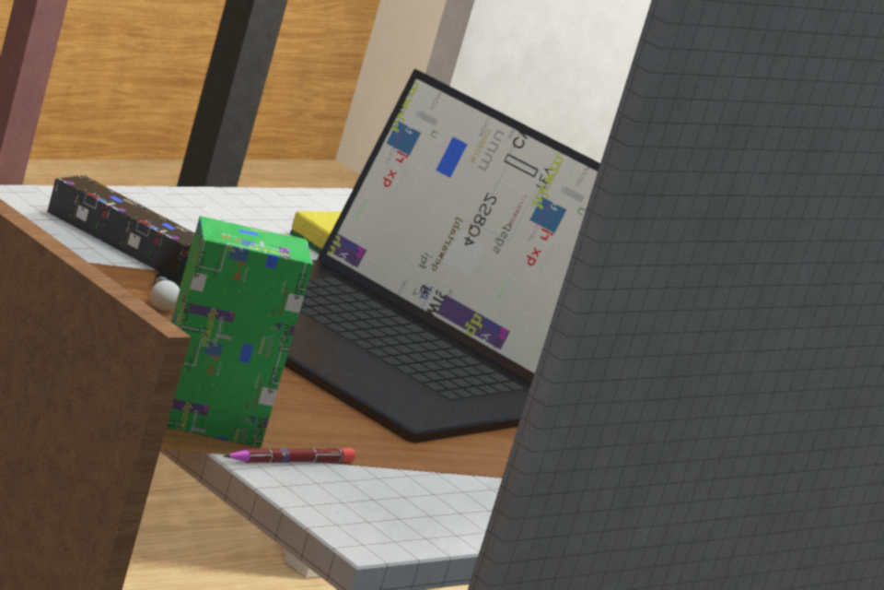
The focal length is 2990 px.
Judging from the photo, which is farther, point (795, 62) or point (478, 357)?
point (478, 357)

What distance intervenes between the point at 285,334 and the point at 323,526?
0.595 feet

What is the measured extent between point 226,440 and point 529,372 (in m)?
0.424

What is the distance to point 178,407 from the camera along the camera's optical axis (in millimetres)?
2537

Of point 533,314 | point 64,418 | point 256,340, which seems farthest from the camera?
point 533,314

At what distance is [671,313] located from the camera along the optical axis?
7.438ft

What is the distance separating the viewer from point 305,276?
2510mm

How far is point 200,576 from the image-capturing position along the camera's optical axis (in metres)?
4.474

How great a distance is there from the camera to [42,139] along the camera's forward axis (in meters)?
6.117

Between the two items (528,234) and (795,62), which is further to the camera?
(528,234)

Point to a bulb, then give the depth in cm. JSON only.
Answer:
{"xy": [164, 294], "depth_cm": 279.4}

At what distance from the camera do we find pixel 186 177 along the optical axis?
217.41 inches

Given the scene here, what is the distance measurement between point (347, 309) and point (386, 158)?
0.617 feet

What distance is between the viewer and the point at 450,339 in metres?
2.925

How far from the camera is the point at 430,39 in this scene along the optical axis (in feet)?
21.352

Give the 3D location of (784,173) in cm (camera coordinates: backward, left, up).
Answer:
(-228.4, -26.2, 9.3)

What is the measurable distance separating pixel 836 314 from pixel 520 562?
0.345 m

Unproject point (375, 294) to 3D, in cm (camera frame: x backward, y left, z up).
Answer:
(-298.9, 6.7, 0.0)

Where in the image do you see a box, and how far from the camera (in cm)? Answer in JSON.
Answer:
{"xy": [236, 327], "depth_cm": 251.8}
